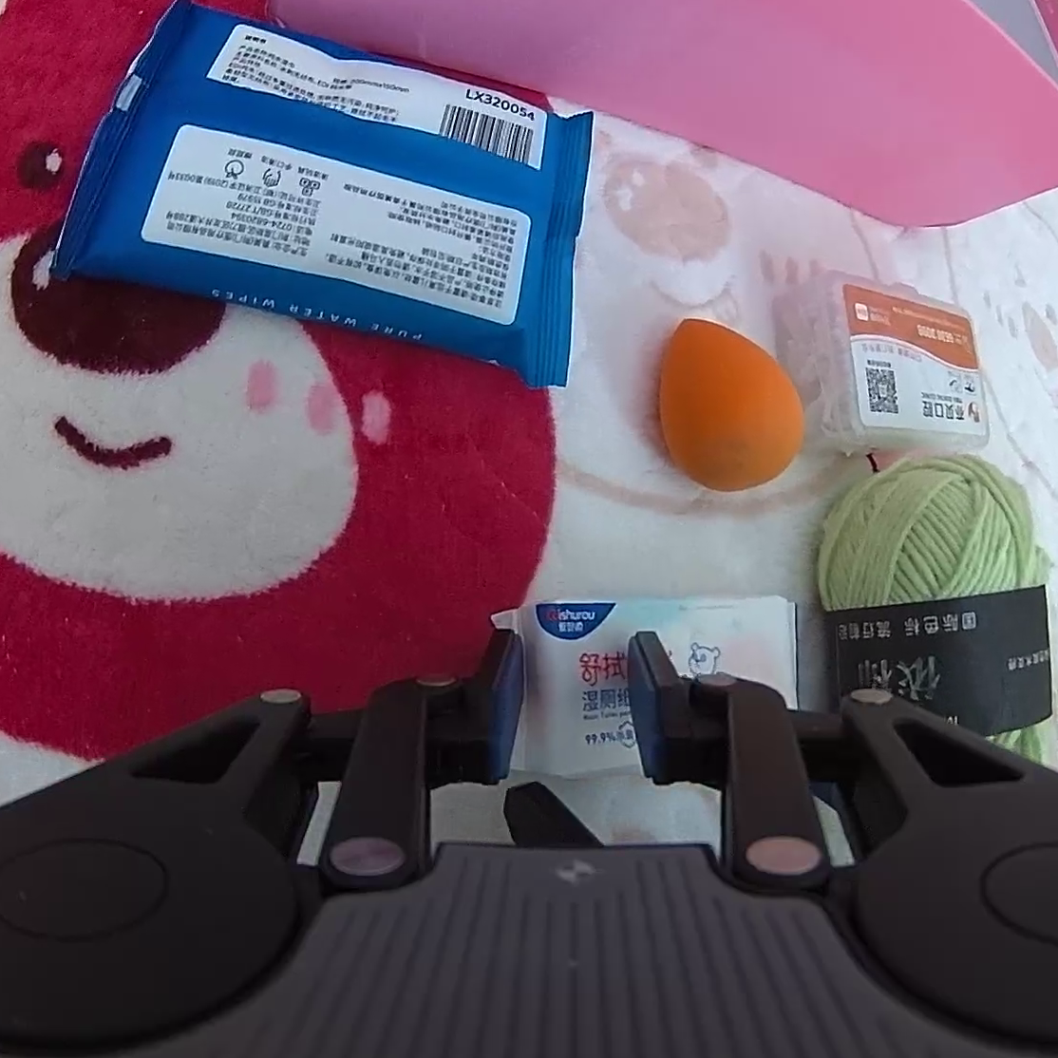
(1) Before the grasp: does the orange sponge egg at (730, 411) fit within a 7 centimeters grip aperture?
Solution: Yep
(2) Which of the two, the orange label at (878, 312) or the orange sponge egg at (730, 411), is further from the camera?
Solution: The orange label
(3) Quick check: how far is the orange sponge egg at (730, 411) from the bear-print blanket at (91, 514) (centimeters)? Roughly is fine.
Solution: 16 centimeters
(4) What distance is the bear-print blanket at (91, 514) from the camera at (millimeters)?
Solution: 127 millimeters
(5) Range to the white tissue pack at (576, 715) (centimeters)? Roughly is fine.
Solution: 15 centimeters
